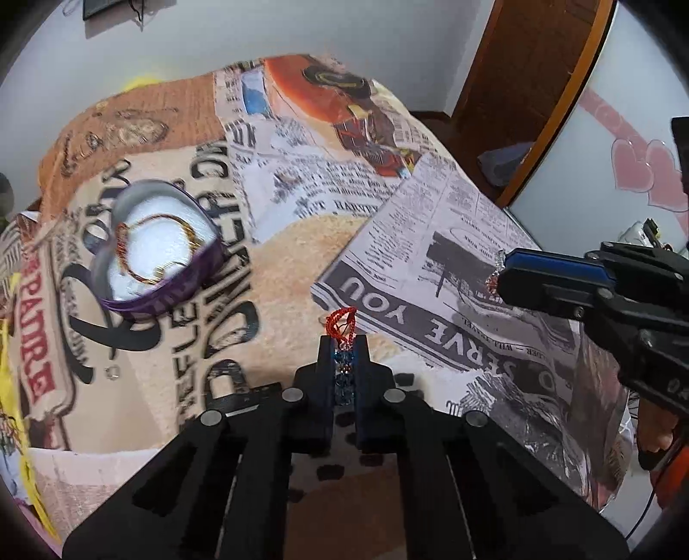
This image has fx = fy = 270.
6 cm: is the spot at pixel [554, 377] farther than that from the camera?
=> Yes.
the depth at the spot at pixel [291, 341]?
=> 12.8 cm.
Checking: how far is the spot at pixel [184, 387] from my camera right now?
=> 12.0 cm.
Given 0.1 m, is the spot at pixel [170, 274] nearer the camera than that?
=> No.
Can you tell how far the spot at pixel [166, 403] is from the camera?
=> 11.6 cm.
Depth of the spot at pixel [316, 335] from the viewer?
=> 13.3 cm.
